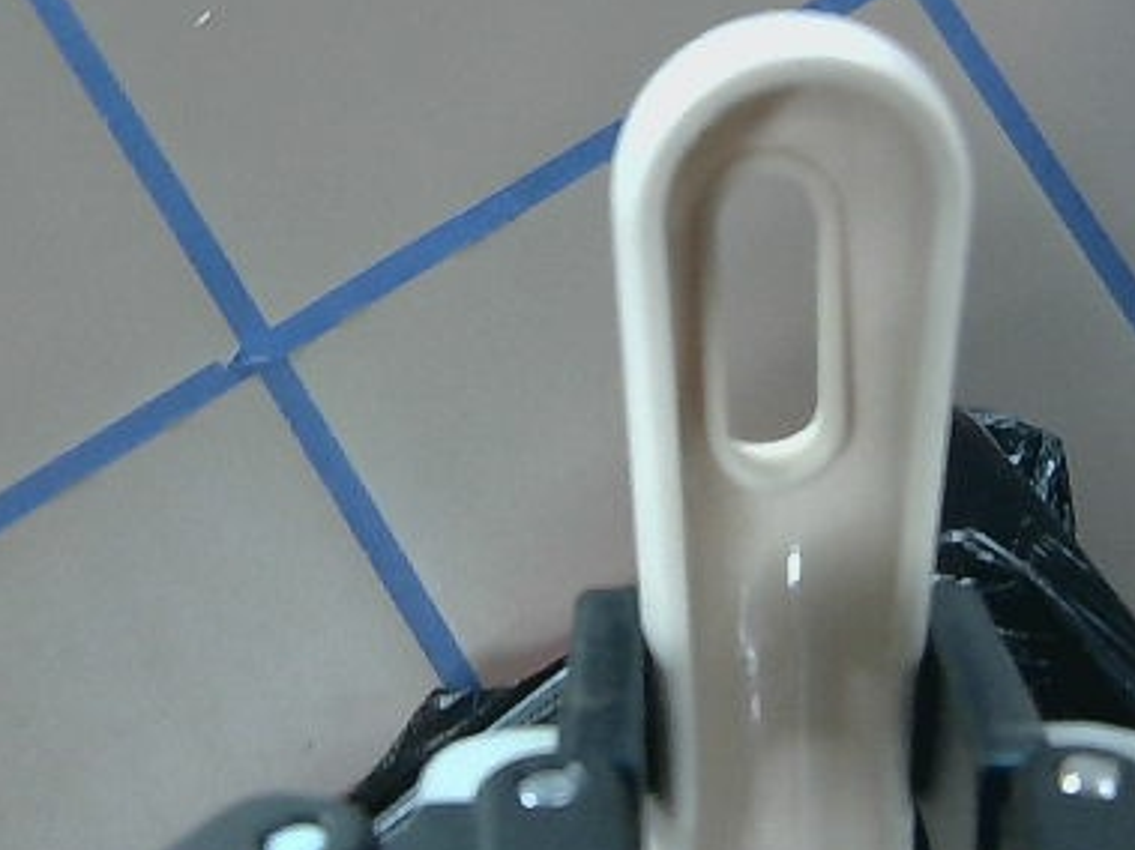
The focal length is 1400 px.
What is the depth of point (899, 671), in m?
0.157
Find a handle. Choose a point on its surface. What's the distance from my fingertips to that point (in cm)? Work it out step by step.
Where the fingertips would meet: pixel (784, 652), depth ≈ 15.9 cm
Handle: pixel (783, 549), depth ≈ 15.3 cm
Forward = object depth - fingertip depth = 15.3 - 15.9 = -0.6 cm
Right of the fingertips ≈ -0.1 cm
Down from the fingertips ≈ -1.3 cm
Straight-line distance = √(forward² + right² + down²) = √((-0.6)² + (-0.1)² + (-1.3)²) = 1.4 cm
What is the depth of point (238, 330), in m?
0.452
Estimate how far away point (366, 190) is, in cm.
46.9
